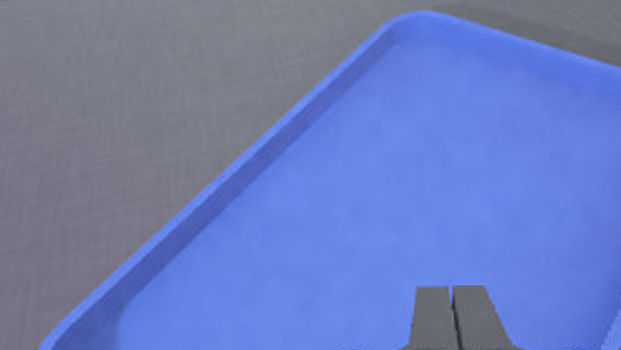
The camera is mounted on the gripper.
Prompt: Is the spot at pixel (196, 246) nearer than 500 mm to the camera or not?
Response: yes

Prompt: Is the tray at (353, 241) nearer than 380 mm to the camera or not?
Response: yes

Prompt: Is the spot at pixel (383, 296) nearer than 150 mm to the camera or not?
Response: no

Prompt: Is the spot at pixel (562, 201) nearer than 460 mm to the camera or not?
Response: yes

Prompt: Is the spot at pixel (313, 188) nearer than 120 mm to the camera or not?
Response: no

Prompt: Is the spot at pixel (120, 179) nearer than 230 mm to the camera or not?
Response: no

